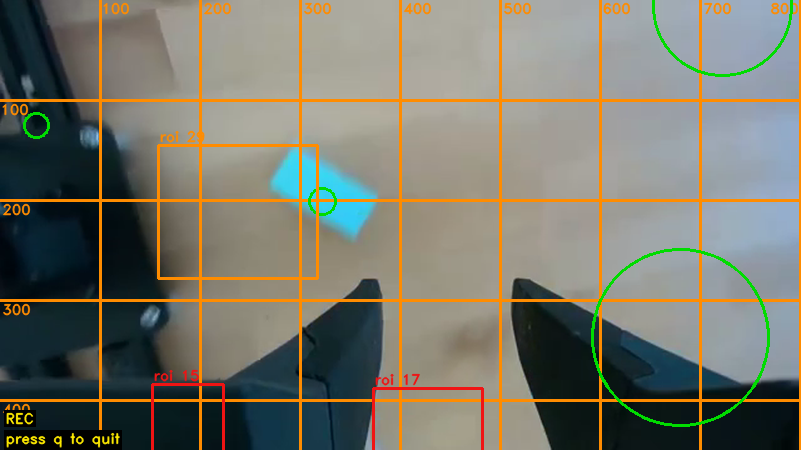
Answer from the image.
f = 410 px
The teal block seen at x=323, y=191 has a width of three centimetres.
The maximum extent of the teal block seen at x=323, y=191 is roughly six centimetres.
